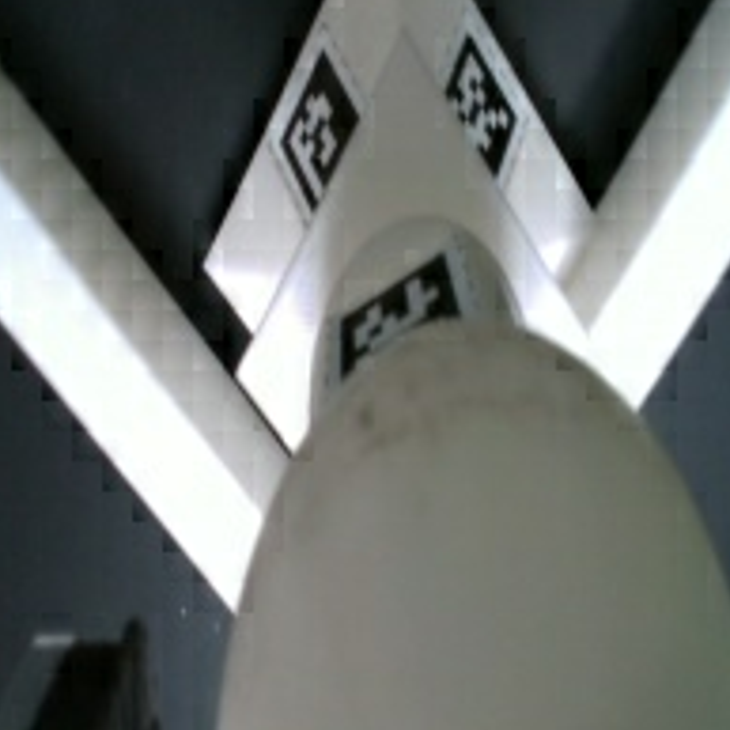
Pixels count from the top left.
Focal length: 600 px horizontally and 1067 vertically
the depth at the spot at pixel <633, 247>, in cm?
16.4 centimetres
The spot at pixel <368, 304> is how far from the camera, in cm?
9.3 centimetres
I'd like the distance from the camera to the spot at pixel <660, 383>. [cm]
19.9 centimetres
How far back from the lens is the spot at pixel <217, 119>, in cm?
18.0 centimetres
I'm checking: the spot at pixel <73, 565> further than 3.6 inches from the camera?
yes
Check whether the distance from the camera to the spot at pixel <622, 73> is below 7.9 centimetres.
no
